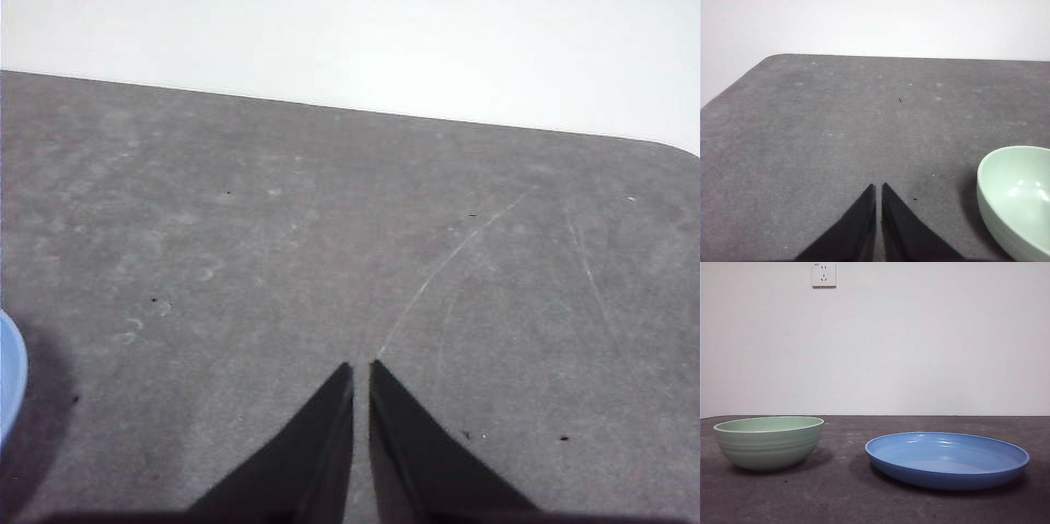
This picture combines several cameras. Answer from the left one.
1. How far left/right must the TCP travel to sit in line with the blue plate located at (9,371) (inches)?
left: 6.5 in
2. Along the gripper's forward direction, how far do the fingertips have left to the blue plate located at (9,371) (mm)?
94 mm
